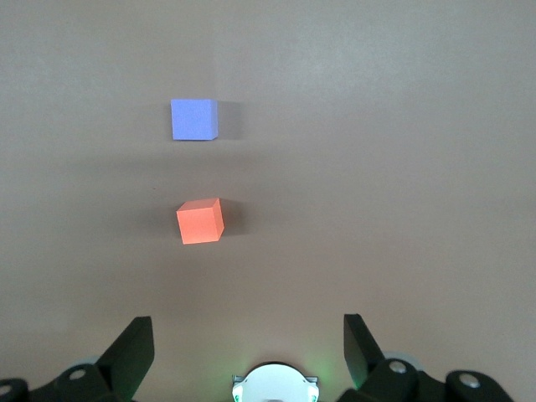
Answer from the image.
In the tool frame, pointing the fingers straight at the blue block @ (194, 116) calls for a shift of 10.3 centimeters to the left and 15.2 centimeters up.
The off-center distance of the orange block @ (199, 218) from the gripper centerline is 10.6 centimeters to the left.
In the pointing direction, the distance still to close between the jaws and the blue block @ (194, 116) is 36.1 centimeters.
